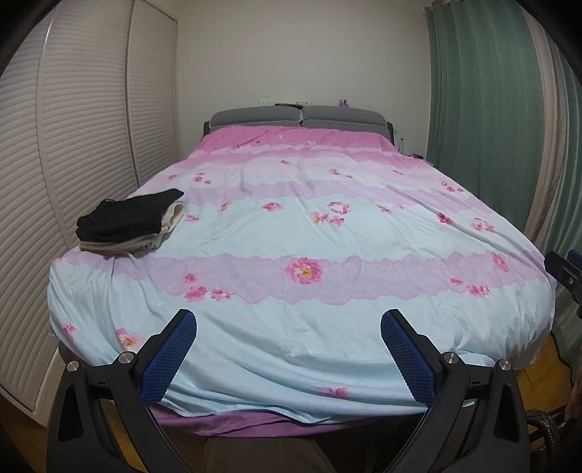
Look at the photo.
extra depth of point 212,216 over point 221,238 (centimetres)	10.0
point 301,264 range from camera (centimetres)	47.3
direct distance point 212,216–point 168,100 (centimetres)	214.9
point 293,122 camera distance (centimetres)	189.9
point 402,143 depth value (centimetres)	222.4
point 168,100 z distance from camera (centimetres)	176.7
